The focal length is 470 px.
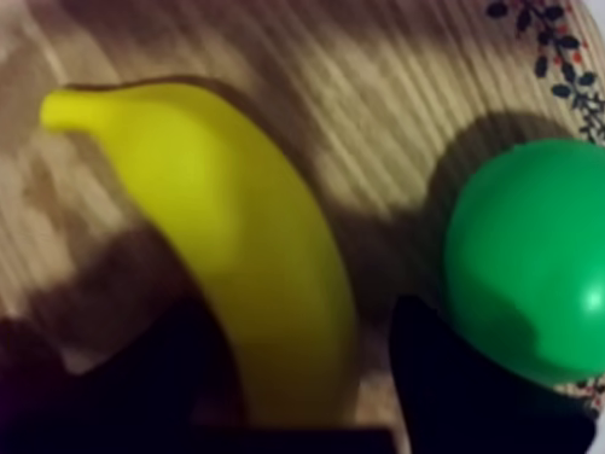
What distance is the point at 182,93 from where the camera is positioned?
0.340 feet

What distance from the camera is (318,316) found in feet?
0.34

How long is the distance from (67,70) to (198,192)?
0.06m

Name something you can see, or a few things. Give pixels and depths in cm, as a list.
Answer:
- banana (224, 231): 9.6 cm
- round green fruit (560, 260): 8.7 cm

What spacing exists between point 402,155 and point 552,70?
56mm

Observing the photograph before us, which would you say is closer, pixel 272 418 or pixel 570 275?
pixel 570 275

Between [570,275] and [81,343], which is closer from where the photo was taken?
[570,275]

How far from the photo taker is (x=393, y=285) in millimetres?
140

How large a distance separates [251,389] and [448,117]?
9.1cm

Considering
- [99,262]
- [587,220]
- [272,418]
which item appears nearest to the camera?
[587,220]

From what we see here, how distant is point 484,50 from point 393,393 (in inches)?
4.43

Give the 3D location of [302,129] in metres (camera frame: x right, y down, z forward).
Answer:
(0.000, -0.026, 0.126)

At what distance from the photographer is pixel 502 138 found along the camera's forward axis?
13.2 cm

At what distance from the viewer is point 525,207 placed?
0.09 meters

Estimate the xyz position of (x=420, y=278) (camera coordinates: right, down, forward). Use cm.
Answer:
(3.6, 1.6, 14.1)

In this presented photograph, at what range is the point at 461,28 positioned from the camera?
121mm

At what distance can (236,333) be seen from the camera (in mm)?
102

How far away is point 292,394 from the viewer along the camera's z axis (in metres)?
0.10
